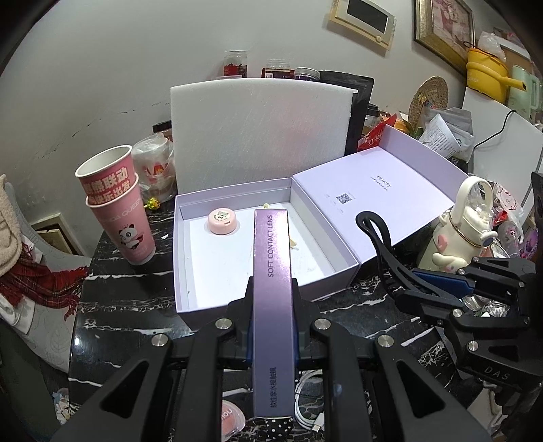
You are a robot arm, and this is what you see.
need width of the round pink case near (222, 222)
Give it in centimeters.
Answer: about 5.1 cm
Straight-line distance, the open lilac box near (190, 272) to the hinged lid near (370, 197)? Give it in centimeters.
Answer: about 30.0 cm
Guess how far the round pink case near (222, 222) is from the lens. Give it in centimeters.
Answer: about 33.7 cm
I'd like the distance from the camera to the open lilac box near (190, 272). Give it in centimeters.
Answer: about 28.6 cm
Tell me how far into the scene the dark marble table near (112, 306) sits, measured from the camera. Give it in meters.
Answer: about 0.230 m
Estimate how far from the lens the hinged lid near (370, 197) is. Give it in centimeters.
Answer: about 30.4 cm
